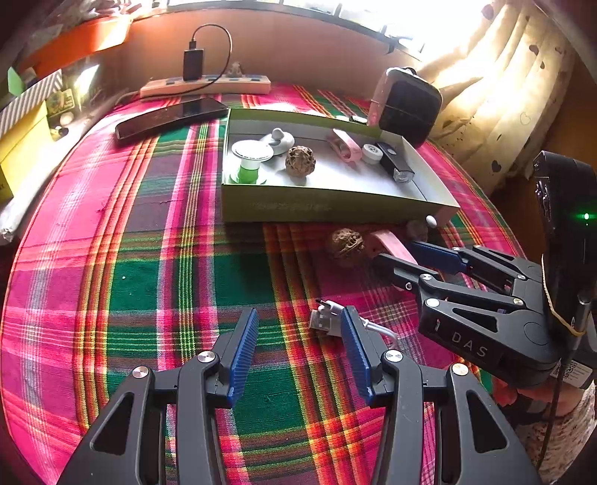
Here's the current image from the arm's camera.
Seen by the camera, which item is not farther right, the pink clip @ (x=347, y=149) or the power strip @ (x=245, y=84)?
the power strip
Suppose a person claims the power strip @ (x=245, y=84) is closer to the lens than the walnut @ (x=299, y=159). Is that person right or wrong?
wrong
If a depth image from this camera shows near things brighter, would the walnut @ (x=299, y=159) appear darker than the power strip @ (x=245, y=84)?
no
After rotating the image 360 degrees, does the pink clip @ (x=347, y=149) appear to the left of the power strip @ (x=245, y=84)?
no
